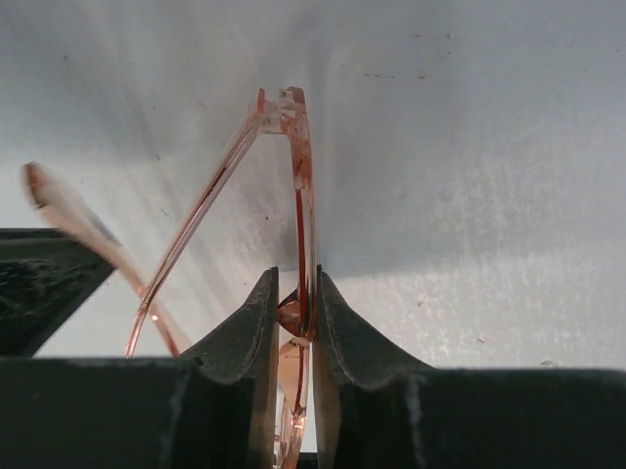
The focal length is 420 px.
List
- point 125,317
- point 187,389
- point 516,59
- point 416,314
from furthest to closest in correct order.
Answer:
point 125,317 > point 416,314 > point 516,59 > point 187,389

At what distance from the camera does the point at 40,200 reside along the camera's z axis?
16.2 centimetres

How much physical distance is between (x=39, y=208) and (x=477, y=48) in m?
0.164

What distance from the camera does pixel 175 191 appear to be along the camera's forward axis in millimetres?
149

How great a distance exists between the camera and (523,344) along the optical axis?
0.503ft

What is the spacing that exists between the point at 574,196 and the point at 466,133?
3.7 centimetres

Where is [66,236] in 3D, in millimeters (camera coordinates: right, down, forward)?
(-66, 1, 109)

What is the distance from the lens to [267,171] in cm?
13.8

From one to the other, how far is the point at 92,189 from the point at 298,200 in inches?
3.13

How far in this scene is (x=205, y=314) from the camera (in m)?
0.177

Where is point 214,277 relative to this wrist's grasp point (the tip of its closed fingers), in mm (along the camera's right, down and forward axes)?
(-33, 0, 16)

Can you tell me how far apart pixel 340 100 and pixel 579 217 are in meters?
0.078

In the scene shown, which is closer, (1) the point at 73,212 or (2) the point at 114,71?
(2) the point at 114,71

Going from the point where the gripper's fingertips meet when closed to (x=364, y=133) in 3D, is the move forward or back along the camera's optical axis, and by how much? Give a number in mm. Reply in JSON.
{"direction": "back", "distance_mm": 24}

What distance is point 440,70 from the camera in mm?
113

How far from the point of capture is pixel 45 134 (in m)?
0.147

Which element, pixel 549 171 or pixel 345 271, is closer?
pixel 549 171

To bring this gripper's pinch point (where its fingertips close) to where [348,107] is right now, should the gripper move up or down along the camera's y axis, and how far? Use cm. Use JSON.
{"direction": "up", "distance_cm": 5.4}

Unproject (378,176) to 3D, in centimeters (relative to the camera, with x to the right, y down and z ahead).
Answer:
(2.0, -1.8, 13.1)

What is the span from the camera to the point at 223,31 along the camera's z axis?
0.118 meters

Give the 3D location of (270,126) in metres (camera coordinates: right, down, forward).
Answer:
(-0.013, -0.033, 0.130)

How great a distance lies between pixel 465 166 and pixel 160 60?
96mm

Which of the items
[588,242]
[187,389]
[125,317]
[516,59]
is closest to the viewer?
[187,389]

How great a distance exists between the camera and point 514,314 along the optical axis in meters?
0.148

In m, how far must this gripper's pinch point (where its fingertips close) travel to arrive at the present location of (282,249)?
0.013

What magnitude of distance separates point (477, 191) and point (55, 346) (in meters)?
0.211
